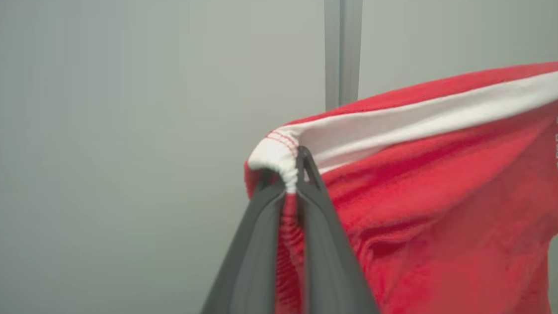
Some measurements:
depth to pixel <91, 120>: 36.2 centimetres
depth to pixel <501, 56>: 48.9 centimetres
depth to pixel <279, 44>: 38.0 centimetres
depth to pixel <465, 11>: 42.4 centimetres
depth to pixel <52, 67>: 31.8 centimetres
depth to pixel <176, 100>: 38.1 centimetres
